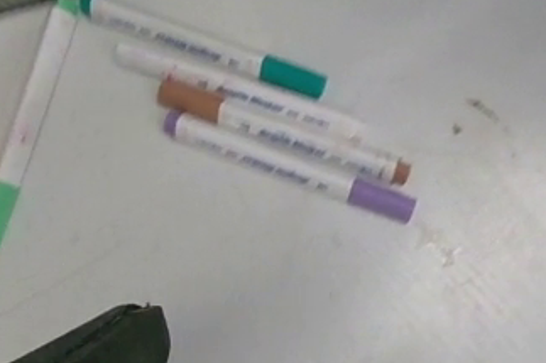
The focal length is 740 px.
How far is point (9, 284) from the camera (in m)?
0.336
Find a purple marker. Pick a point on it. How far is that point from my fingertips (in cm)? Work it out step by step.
Where the fingertips would meet: pixel (373, 323), depth ≈ 14.9 cm
Purple marker: pixel (357, 191), depth ≈ 34.0 cm
Ahead = object depth − fingertip depth = 34.0 − 14.9 = 19.1 cm
Right of the fingertips ≈ -0.9 cm
Down from the fingertips ≈ -3.7 cm
Distance = √(ahead² + right² + down²) = √(19.1² + (-0.9)² + (-3.7)²) = 19.5 cm
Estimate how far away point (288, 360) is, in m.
0.336
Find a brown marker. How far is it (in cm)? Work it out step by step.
Position in the image: (188, 98)
Edges: (159, 90), (407, 178)
Apparent size = √((407 − 159)² + (178 − 90)²) = 263 px
True size ≈ 12.3 cm
Depth = focal length × true size / apparent size = 740 × 12.3 / 263 = 34.6 cm
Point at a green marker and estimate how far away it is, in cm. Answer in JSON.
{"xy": [4, 189], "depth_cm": 33.3}
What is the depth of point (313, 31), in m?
0.357
